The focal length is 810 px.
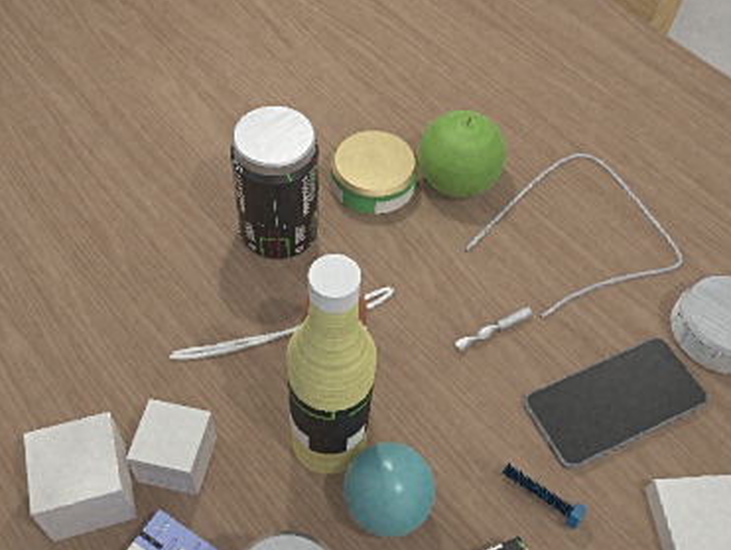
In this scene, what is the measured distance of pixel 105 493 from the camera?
0.556 meters

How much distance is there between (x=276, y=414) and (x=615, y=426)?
274 millimetres

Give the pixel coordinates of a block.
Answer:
(172,446)

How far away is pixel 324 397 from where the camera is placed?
20.68 inches

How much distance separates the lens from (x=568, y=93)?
896 mm

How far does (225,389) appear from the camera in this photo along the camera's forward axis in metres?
0.672

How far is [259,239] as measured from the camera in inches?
28.44

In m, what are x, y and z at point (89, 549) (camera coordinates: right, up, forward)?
(-0.203, -0.201, 0.594)

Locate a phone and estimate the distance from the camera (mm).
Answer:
(613, 403), 676 mm

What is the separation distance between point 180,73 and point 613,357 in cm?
54.1

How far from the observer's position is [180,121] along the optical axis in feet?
2.764

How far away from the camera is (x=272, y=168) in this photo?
0.644 m

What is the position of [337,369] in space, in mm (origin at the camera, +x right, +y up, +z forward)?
(-18, -59, 510)

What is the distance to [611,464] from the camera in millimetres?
654
